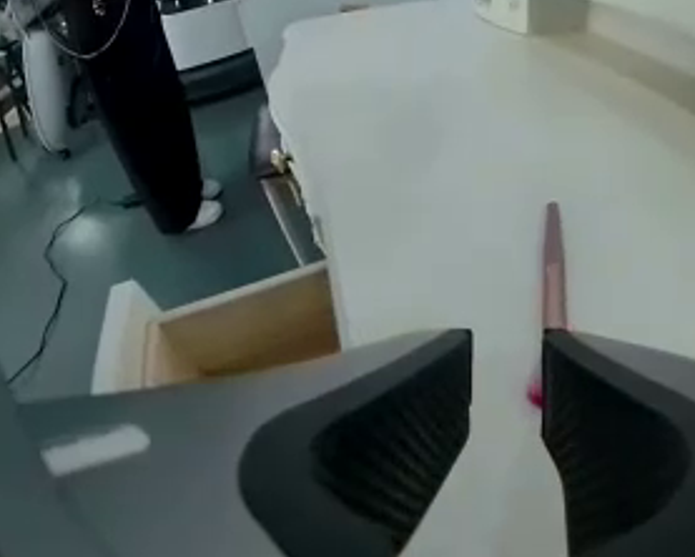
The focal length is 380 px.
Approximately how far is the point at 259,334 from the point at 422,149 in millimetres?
199

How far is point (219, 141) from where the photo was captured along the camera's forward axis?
1933mm

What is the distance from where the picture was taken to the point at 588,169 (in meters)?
0.217

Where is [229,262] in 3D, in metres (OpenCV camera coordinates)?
(-0.398, -0.045, 1.389)

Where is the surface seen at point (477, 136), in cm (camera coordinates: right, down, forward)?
(9.9, -11.0, 27.5)

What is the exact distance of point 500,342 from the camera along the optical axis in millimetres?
173

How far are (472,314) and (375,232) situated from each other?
3.35 inches

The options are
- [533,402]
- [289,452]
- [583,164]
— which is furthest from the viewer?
[583,164]

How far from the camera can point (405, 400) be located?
9.2 cm

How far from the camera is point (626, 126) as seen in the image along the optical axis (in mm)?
230

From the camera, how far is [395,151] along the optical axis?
0.289 m

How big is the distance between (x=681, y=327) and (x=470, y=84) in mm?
302

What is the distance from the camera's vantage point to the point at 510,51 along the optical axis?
365 mm

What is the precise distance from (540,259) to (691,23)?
0.750ft

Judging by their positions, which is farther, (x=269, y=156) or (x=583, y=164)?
(x=269, y=156)

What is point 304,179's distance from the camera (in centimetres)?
30.5

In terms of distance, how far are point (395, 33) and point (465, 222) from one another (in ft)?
1.320

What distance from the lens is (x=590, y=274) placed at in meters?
0.173

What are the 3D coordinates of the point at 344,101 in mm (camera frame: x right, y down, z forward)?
(-11, -173, 366)

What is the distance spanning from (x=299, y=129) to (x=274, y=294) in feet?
0.497

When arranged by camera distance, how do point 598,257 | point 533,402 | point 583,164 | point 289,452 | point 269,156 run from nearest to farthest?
point 289,452, point 533,402, point 598,257, point 583,164, point 269,156

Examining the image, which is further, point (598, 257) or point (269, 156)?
point (269, 156)

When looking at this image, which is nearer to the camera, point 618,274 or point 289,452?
point 289,452
